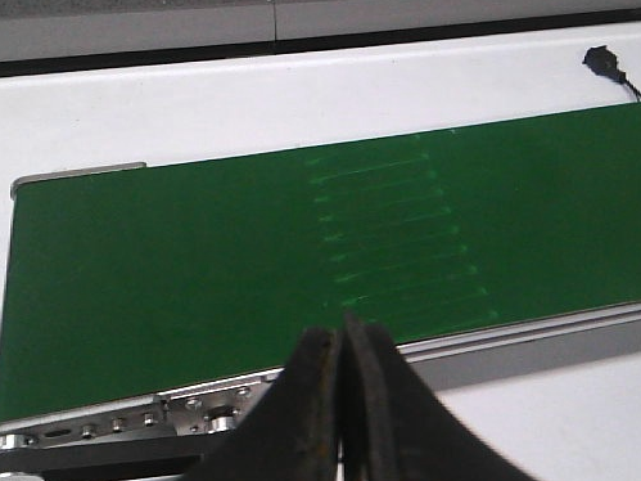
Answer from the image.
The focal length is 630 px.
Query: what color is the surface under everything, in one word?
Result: white
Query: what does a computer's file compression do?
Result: makes files take up less space
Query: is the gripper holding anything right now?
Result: no, it doesn't seem to be holding anything.
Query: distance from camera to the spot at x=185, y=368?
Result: about 31.7 cm
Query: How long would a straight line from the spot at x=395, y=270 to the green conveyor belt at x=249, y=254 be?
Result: about 8.3 cm
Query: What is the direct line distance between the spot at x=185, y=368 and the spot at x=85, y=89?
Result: about 31.5 cm
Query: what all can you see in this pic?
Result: there's a long green belt in a metal frame, a small black thing with a cord, a white surface and blurry dark gripper fingers.
